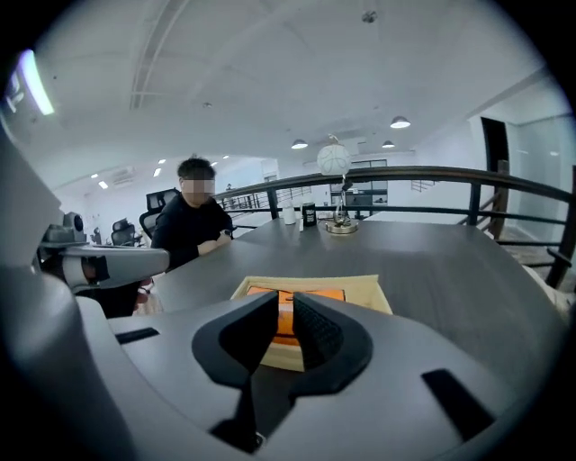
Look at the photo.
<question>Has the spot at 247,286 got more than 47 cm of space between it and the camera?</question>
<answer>No.</answer>
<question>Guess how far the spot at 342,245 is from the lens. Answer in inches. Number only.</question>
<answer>18.0</answer>
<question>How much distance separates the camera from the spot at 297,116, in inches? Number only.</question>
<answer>136.8</answer>
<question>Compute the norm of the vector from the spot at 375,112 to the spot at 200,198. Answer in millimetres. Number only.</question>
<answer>4978</answer>
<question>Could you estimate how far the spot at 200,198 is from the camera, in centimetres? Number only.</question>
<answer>70.8</answer>
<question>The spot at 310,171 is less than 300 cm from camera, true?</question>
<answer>No.</answer>
